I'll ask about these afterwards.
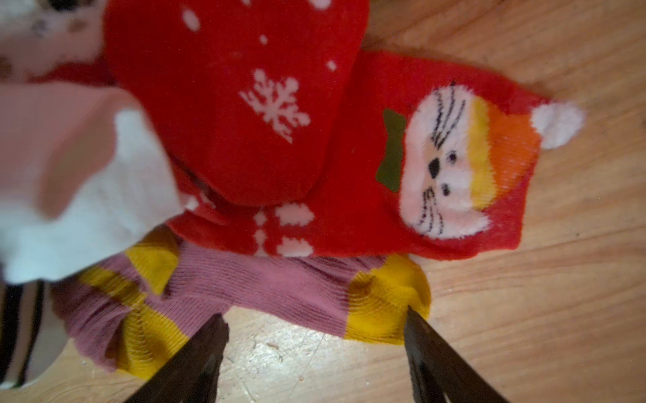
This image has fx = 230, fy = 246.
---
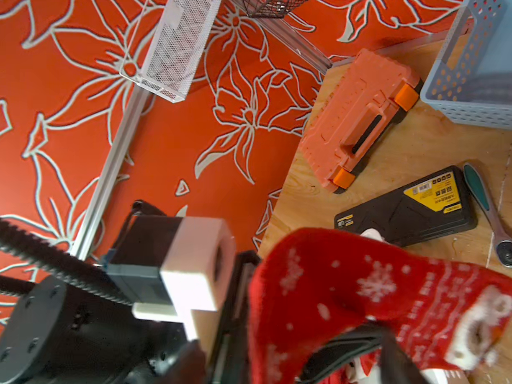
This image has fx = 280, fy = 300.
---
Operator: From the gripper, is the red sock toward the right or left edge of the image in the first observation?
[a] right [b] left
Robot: a
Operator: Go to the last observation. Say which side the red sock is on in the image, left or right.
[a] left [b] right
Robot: b
